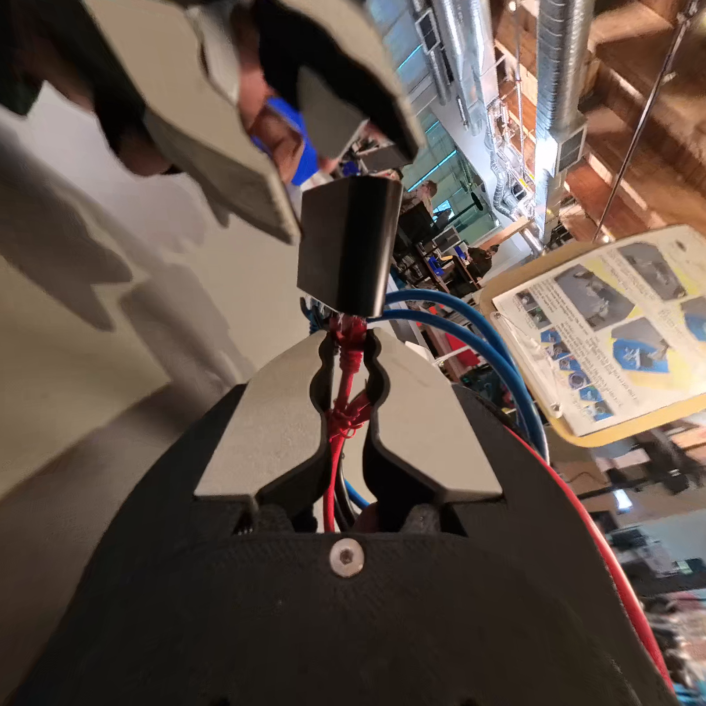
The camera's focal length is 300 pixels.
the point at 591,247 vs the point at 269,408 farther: the point at 591,247
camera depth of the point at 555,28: 2494 mm
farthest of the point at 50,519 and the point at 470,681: the point at 50,519
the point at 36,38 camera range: 122 mm
